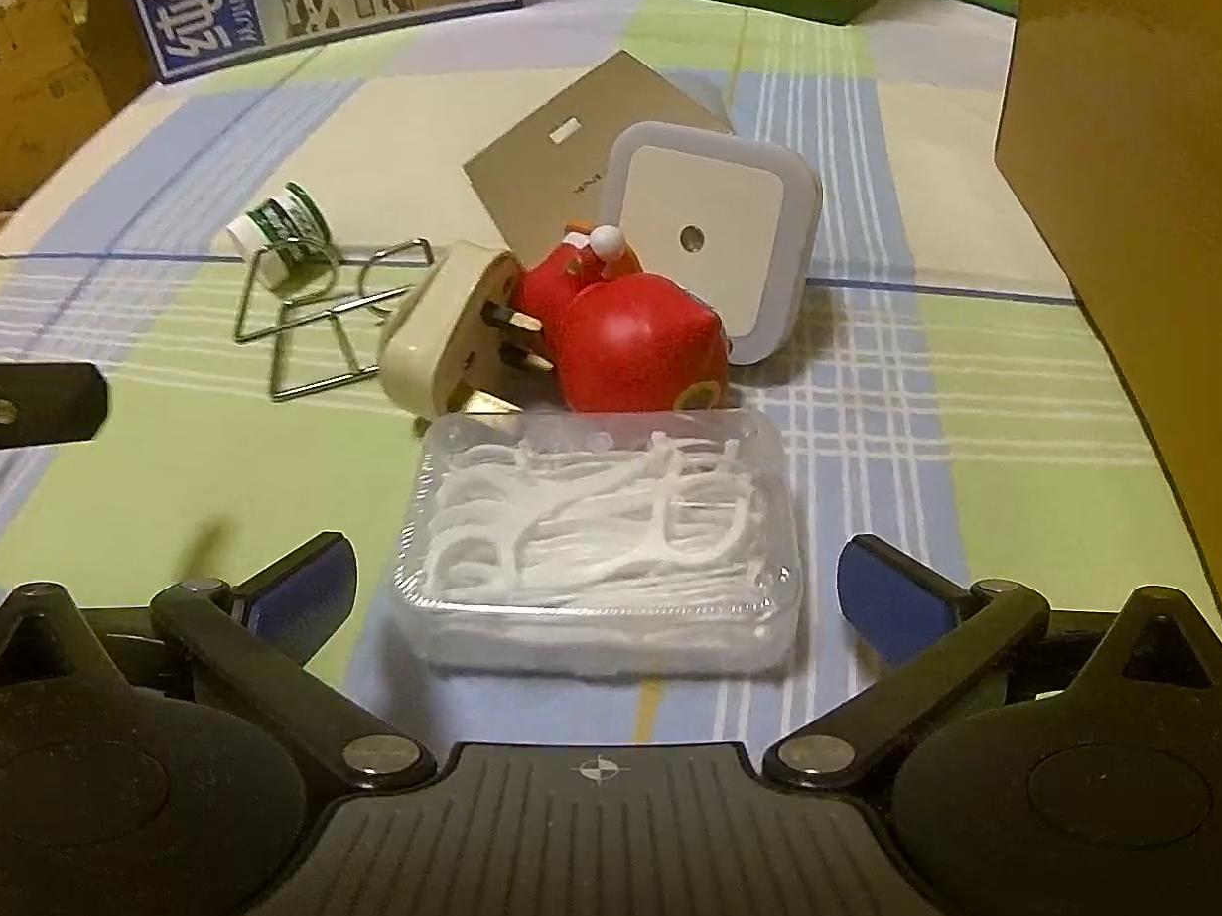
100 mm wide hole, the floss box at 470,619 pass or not yes
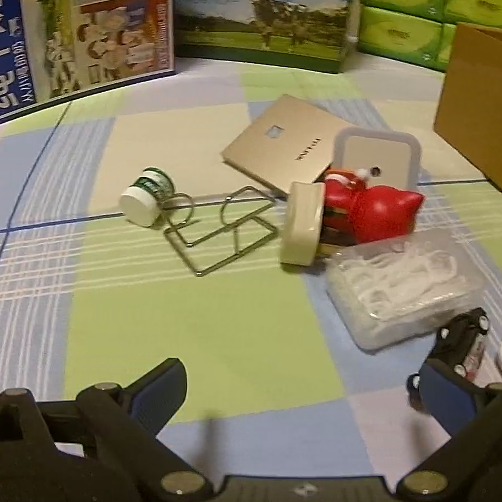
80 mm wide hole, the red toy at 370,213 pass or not yes
